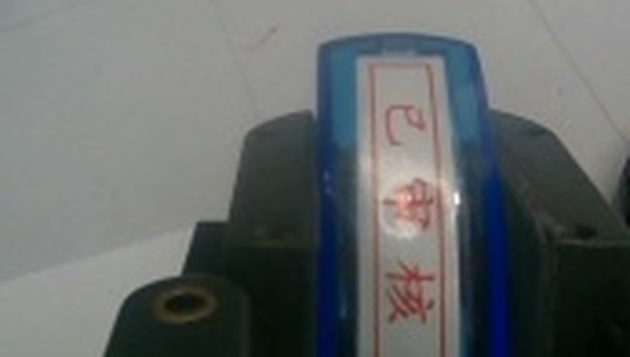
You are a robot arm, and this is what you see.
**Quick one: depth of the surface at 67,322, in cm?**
21.1 cm.

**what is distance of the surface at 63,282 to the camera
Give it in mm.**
216 mm.

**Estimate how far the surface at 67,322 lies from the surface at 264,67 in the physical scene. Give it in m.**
0.093 m.

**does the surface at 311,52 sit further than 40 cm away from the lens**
Nope.

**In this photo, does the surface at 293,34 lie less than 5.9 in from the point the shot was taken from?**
Nope.

